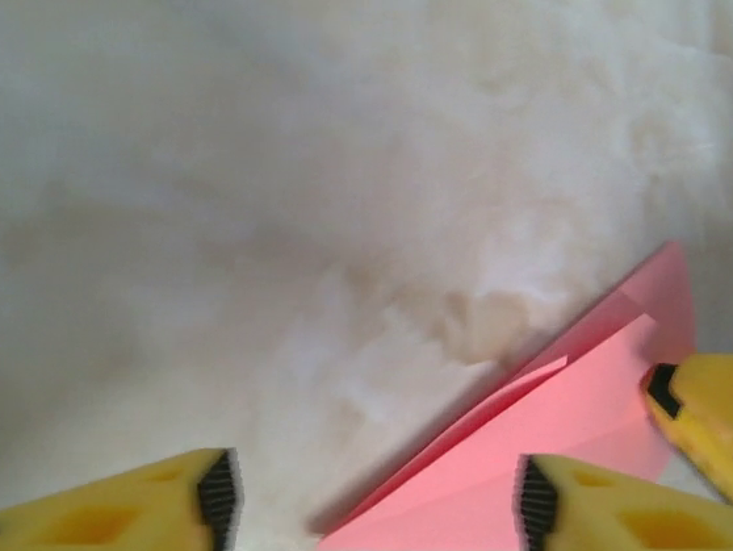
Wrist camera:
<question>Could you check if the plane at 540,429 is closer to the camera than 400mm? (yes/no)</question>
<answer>yes</answer>
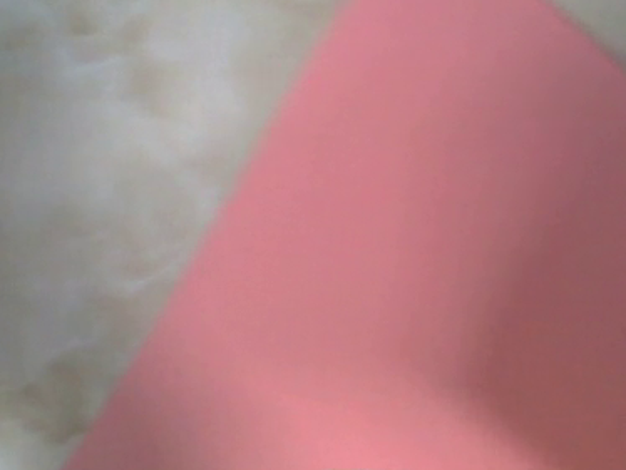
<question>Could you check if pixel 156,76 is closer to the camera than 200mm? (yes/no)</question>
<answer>yes</answer>
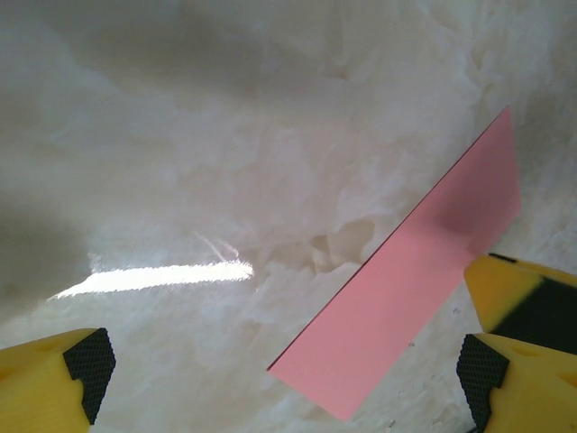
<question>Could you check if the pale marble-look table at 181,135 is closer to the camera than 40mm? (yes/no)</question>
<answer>no</answer>
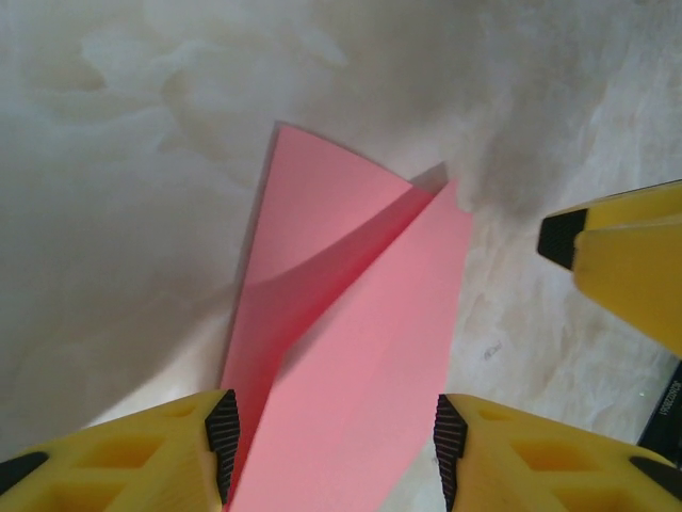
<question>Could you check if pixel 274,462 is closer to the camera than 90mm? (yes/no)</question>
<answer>no</answer>
